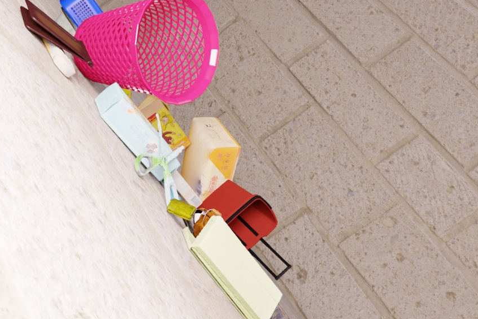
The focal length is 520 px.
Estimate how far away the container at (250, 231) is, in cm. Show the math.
Edges: (211, 193), (291, 267)
Real span: about 22.6 cm
Span in the image = sqrt((291 - 211)^2 + (267 - 193)^2) = 109 px
Distance from the camera = focal length * real span / span in the image = 520 * 22.6 / 109 = 107.8 cm
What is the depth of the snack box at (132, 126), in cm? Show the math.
Edges: (103, 90), (171, 172)
Real span: about 18.4 cm
Span in the image = sqrt((171 - 103)^2 + (172 - 90)^2) = 107 px
Distance from the camera = focal length * real span / span in the image = 520 * 18.4 / 107 = 89.4 cm
